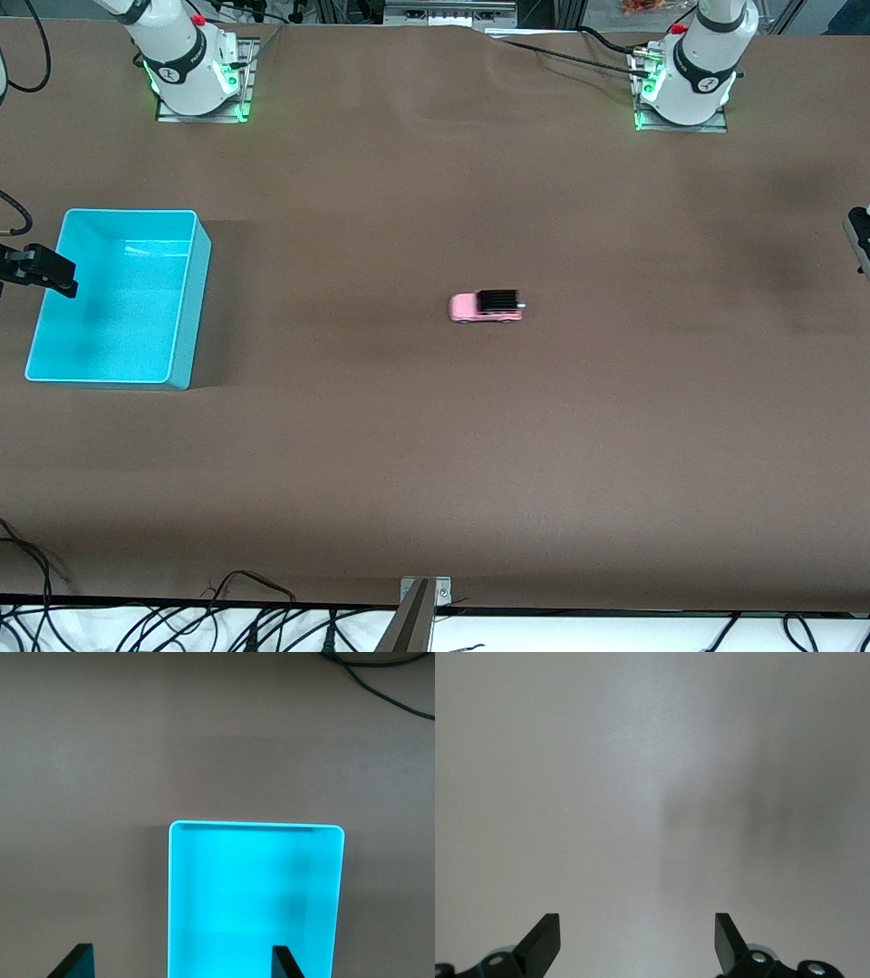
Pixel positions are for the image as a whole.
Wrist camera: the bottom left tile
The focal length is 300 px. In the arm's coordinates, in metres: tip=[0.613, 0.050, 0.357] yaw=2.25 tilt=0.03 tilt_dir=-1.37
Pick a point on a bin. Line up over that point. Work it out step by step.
Bin: pixel (255, 911)
Spot straight below the gripper: (202, 854)
Offset right in the image ≈ 0.090 m
Offset up in the image ≈ -0.101 m
Image right, in the arm's axes = (cos(yaw), sin(yaw)) = (cos(2.25), sin(2.25)) = (-0.628, 0.778)
Image up, in the arm's axes = (-sin(yaw), cos(yaw)) = (-0.778, -0.628)
Move = offset right × image right + offset up × image up = 0.090 × (-0.628, 0.778) + (-0.101) × (-0.778, -0.628) = (0.022, 0.133) m
Goal = tip + move = (0.613, 0.050) + (0.022, 0.133) = (0.635, 0.183) m
Distance to move = √(0.022² + 0.133²) = 0.135 m
Lined up before moving (within 0.02 m)? 0.135 ≥ 0.02, so no
